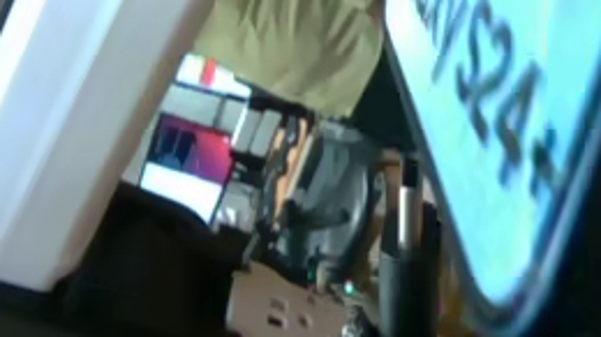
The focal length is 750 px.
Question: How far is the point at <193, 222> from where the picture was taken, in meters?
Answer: 0.364

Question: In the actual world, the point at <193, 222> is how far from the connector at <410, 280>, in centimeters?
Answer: 28.1

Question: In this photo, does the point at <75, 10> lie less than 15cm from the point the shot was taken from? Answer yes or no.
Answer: no

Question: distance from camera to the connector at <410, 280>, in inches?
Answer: 3.5

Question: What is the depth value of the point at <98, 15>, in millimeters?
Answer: 241

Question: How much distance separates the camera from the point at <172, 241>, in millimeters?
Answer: 346

